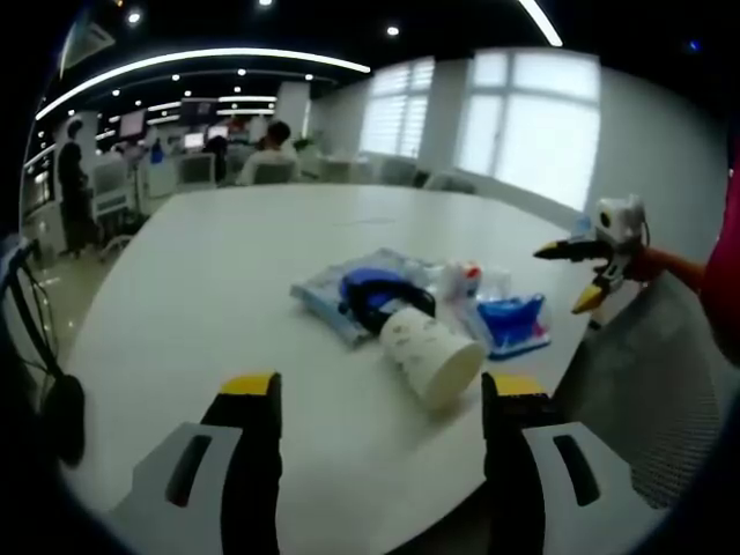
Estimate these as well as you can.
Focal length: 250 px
The depth of the surface at 386,398 is 196 mm.
When the surface at 570,359 and the surface at 363,120 are compared by camera distance, the farther is the surface at 363,120.
Between the surface at 550,121 and the surface at 318,317, the one closer to the camera is the surface at 318,317.
Looking at the surface at 237,109 and the surface at 445,349, the one further back is the surface at 237,109.
